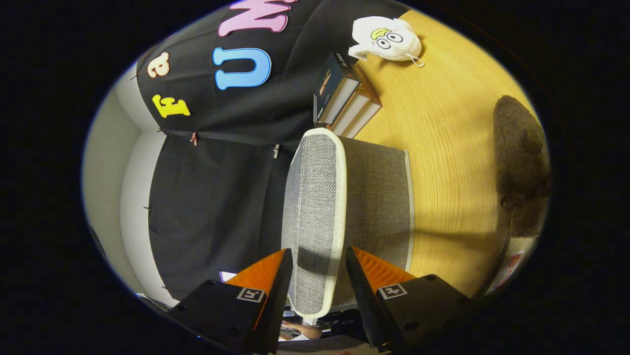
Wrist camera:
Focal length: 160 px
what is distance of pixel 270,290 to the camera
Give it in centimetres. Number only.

7.0

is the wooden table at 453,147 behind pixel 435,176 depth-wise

No

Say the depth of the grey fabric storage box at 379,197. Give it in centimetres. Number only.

20.2

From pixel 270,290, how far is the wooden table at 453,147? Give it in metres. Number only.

0.268

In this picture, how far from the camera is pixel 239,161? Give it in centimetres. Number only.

115.0

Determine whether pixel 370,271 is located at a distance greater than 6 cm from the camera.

Yes

